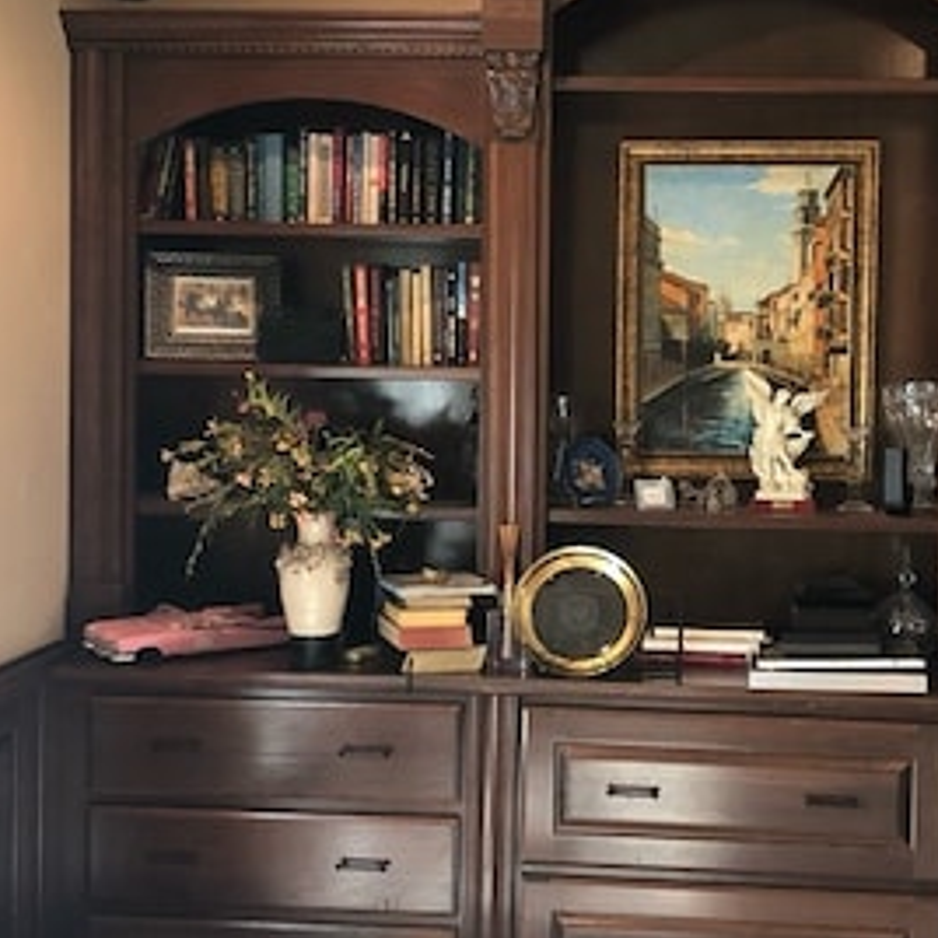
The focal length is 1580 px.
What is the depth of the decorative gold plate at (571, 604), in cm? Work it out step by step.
Opposite edges: (509, 611), (649, 611)
Physical size ≈ 29.8 cm
Apparent size = 649 - 509 = 140 px
Distance = focal length · physical size / apparent size = 1580 · 29.8 / 140 = 336.3 cm
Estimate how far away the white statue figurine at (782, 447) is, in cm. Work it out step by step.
Opposite edges: (782, 386), (782, 506)
Physical size ≈ 26.7 cm
Apparent size = 506 - 386 = 120 px
Distance = focal length · physical size / apparent size = 1580 · 26.7 / 120 = 351.6 cm
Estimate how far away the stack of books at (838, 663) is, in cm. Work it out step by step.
Opposite edges: (748, 667), (928, 669)
Physical size ≈ 37.1 cm
Apparent size = √((928 - 748)² + (669 - 667)²) = 180 px
Distance = focal length · physical size / apparent size = 1580 · 37.1 / 180 = 325.7 cm
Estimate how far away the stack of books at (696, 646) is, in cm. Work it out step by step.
Opposite edges: (641, 644), (763, 648)
Physical size ≈ 26.6 cm
Apparent size = √((763 - 641)² + (648 - 644)²) = 122 px
Distance = focal length · physical size / apparent size = 1580 · 26.6 / 122 = 344.5 cm
